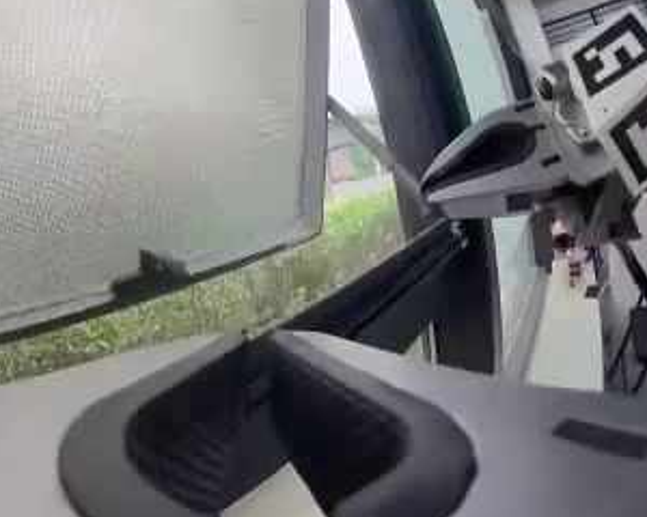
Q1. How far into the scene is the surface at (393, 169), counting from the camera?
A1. Approximately 60.2 cm

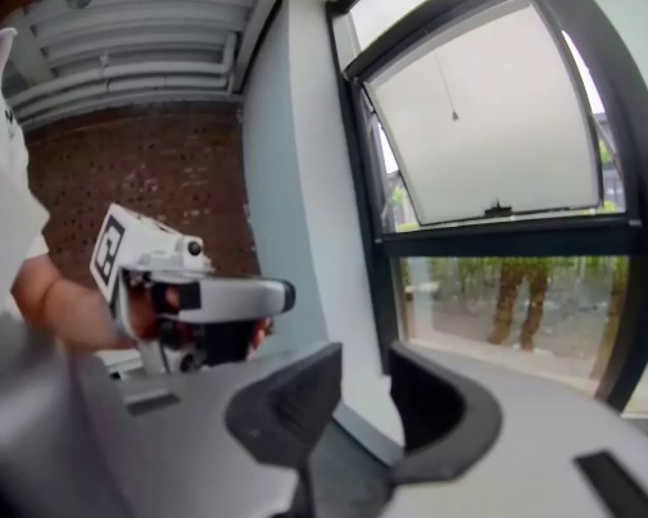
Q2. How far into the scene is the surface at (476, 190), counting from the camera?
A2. Approximately 62.2 cm

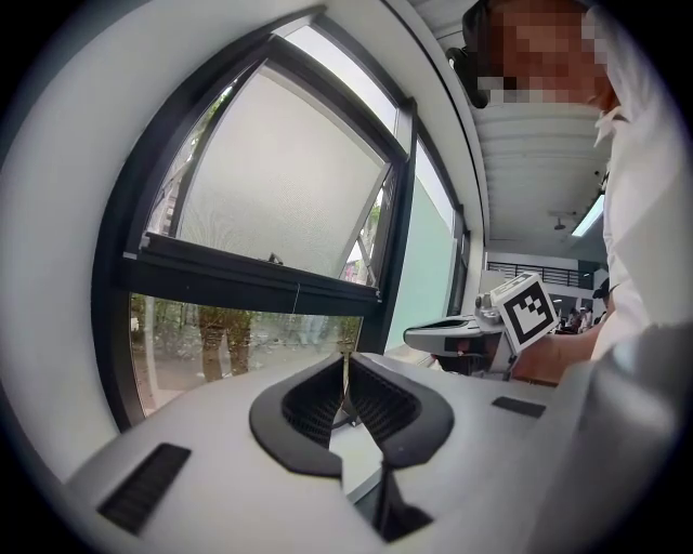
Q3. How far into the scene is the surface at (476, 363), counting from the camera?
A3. Approximately 16.2 cm

